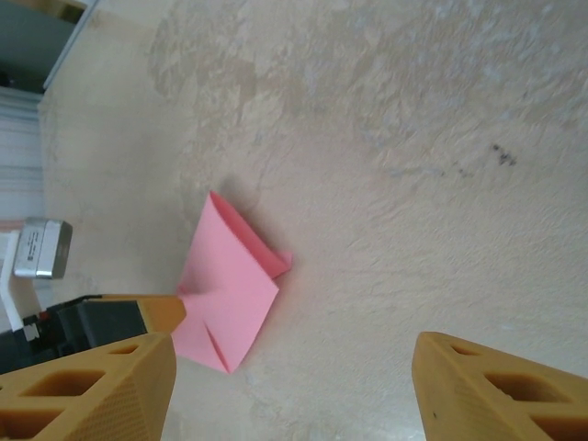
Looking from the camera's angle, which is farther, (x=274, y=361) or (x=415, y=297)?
(x=274, y=361)

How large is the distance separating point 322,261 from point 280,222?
42 millimetres

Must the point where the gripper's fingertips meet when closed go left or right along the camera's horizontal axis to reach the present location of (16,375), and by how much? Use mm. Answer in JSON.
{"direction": "left", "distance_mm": 54}

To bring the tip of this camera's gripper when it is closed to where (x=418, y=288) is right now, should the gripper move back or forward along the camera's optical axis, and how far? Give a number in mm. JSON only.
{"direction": "forward", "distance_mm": 83}

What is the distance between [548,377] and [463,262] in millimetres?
99

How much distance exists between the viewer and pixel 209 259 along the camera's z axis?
277 millimetres

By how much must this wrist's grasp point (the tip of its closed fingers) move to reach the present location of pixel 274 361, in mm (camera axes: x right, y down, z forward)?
(-13, 65, 155)

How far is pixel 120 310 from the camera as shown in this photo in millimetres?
231

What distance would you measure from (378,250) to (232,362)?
5.95 inches

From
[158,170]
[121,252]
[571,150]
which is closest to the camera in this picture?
[571,150]

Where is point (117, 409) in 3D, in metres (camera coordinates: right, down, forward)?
(-0.032, 0.035, 0.066)

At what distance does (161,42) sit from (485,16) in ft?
0.980

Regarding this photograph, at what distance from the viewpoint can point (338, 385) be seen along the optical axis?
21.2 centimetres

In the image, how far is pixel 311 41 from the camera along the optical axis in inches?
8.65

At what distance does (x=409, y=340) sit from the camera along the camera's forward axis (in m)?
0.181

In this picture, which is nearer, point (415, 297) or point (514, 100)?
point (514, 100)

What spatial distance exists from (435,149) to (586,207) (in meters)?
0.063

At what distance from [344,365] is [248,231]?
0.353 feet

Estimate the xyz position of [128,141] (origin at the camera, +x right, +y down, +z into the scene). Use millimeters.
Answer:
(-185, -87, 407)

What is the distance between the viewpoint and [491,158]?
15.3 centimetres

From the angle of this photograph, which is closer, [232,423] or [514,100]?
[514,100]

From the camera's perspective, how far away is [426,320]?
6.85 inches

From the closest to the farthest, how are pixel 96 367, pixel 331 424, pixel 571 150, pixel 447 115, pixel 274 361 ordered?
1. pixel 96 367
2. pixel 571 150
3. pixel 447 115
4. pixel 331 424
5. pixel 274 361

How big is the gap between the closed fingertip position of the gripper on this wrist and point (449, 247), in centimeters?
10.4

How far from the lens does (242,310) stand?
0.256 metres

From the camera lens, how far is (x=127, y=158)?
41.0cm

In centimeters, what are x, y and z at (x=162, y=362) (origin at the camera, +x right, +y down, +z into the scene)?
(-3.1, 3.5, 8.7)
